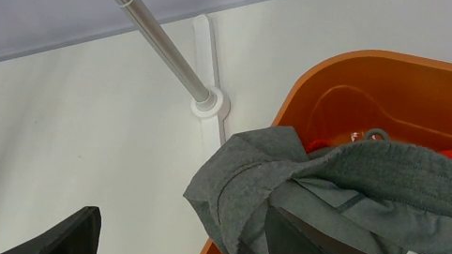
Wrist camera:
The orange plastic tub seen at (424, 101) sits 34.0 cm from the gripper's fingertips.
